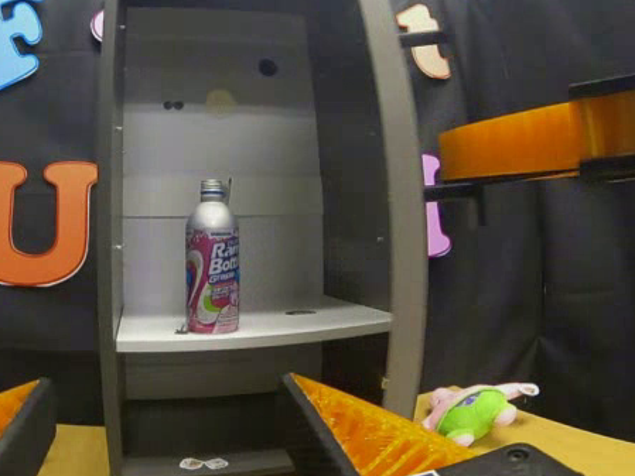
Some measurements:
* **distance the silver bottle near (x=211, y=259) to the spot at (x=317, y=461):** 38.5 centimeters
* **the silver bottle near (x=211, y=259) depth estimate:** 48.2 centimeters
* **lens-to-spot at (x=460, y=365) distance:** 112.4 centimeters
* **sensor-to-spot at (x=200, y=238) distance:** 48.3 centimeters
* **the spot at (x=317, y=461) depth (from camera):** 11.9 centimeters
* **more remote of the spot at (x=246, y=441) and the spot at (x=105, y=129):** The spot at (x=246, y=441)
* **closest between the spot at (x=463, y=78) and the spot at (x=41, y=143):** The spot at (x=41, y=143)
* **the spot at (x=246, y=441)–the spot at (x=460, y=365) distance:** 74.2 centimeters
